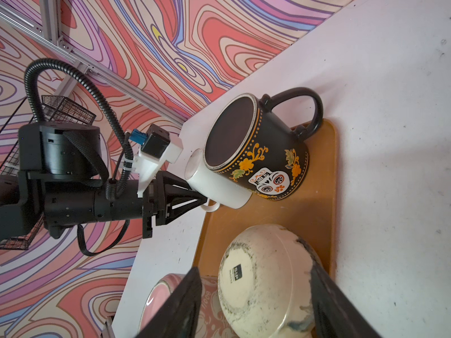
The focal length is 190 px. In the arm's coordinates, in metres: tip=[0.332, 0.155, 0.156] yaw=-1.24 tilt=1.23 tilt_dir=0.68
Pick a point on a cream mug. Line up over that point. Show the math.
Cream mug: pixel (265, 280)
Spot straight below the gripper: (355, 292)
Error right in the picture ≈ -0.037 m
Error up in the picture ≈ 0.006 m
Picture right, in the arm's axes = (cos(yaw), sin(yaw)) = (cos(-1.24), sin(-1.24)) = (0.325, -0.946)
Picture up, in the arm's axes = (-sin(yaw), cos(yaw)) = (0.946, 0.325)
Move = error right × picture right + error up × picture up = -0.037 × (0.325, -0.946) + 0.006 × (0.946, 0.325) = (-0.006, 0.037) m
Target = tip + move = (0.332, 0.155) + (-0.006, 0.037) = (0.326, 0.192) m
Length of the move = √((-0.006)² + 0.037²) = 0.037 m
Already lined up (within 0.02 m)? 0.037 ≥ 0.02, so no
